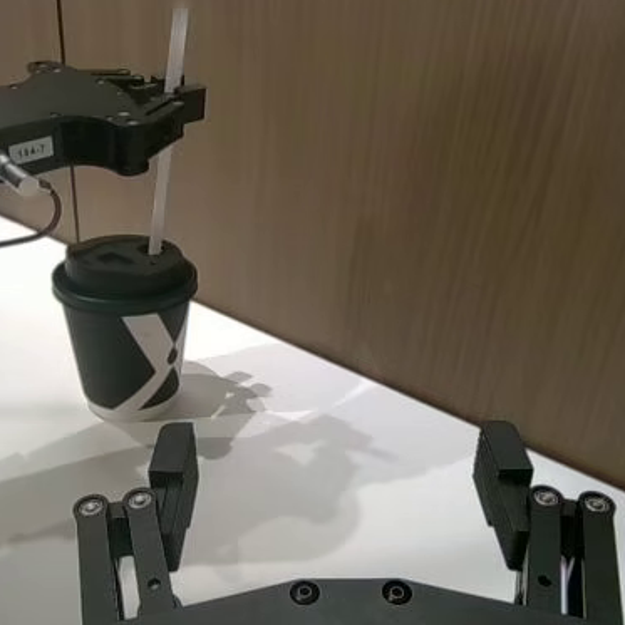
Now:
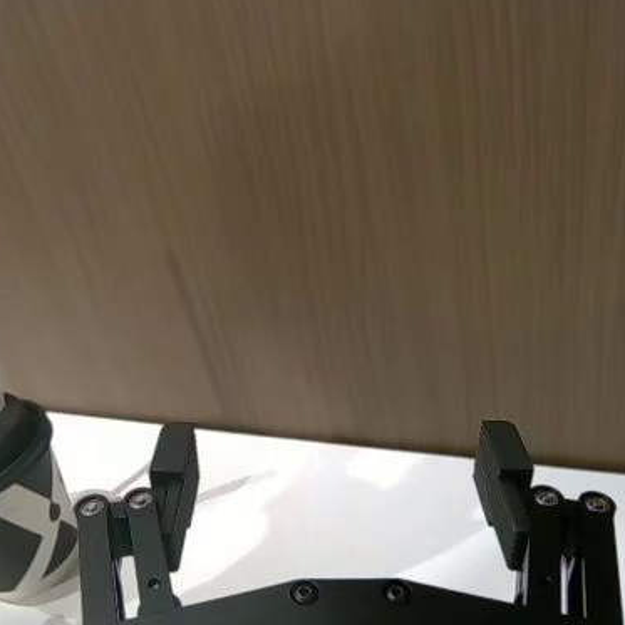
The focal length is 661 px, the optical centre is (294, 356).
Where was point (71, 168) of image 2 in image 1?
[291, 81]
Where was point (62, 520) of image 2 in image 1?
[174, 367]
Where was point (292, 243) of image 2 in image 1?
[459, 208]
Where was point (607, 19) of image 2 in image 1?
out of view
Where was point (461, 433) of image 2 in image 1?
[540, 432]
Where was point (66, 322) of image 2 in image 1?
[225, 216]
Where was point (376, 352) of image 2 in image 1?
[493, 331]
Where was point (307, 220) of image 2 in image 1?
[482, 191]
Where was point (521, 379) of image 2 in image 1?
[618, 399]
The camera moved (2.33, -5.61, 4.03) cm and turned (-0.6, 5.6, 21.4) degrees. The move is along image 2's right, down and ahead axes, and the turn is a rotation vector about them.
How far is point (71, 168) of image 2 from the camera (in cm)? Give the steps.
Same point in image 1: (291, 81)
Lens distortion: small
With the camera's turn undone = (291, 81) rotated by (0.6, -5.6, -21.4) degrees = (124, 102)
Disparity in y = 102 − 168 = -66 px
Pixels from centre = 102 − 356 = -254 px
Depth = (focal length × move down − pixels from centre × move ahead) / disparity = (661 × (-5.61) − (-254) × 4.03) / (-66) = (-3708.21 − (-1023.62)) / (-66) = -2684.59 / (-66) = 40.7 cm
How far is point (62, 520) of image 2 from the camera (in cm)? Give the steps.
Same point in image 1: (174, 367)
Lens distortion: small
With the camera's turn undone = (174, 367) rotated by (0.6, -5.6, -21.4) degrees = (119, 416)
Disparity in y = 416 − 520 = -104 px
Pixels from centre = 416 − 356 = 60 px
Depth = (focal length × move down − pixels from centre × move ahead) / disparity = (661 × (-5.61) − 60 × 4.03) / (-104) = (-3708.21 − 241.8) / (-104) = -3950.01 / (-104) = 38.0 cm
